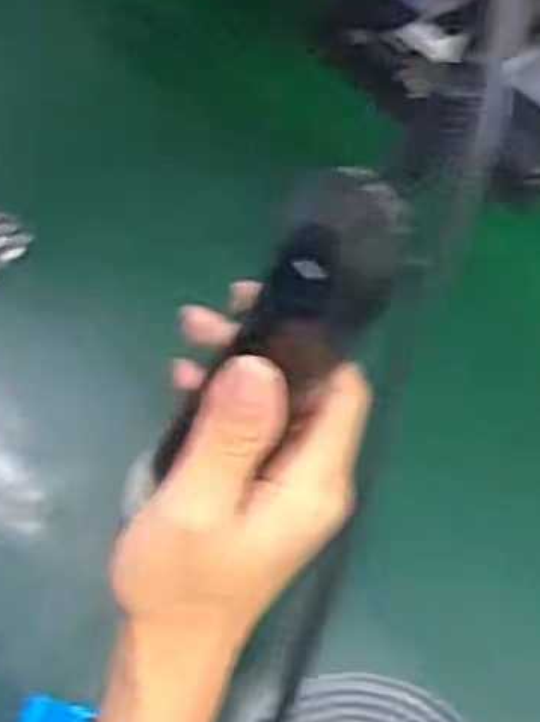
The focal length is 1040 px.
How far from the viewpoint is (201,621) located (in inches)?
12.74

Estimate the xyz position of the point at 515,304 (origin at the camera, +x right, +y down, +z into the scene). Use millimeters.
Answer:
(111, -26, 470)

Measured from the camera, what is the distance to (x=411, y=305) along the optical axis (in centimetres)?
46.4

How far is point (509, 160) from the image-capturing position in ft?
1.657

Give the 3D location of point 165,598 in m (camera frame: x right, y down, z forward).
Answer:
(-0.033, 0.074, 0.325)

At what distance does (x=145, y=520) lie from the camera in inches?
12.49

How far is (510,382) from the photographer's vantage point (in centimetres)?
46.1

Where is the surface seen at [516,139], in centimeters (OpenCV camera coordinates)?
(12.1, -10.8, 50.9)

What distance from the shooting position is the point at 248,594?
325 millimetres

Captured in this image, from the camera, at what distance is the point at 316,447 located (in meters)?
0.329

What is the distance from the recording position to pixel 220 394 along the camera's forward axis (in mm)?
309

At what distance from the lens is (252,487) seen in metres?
0.323
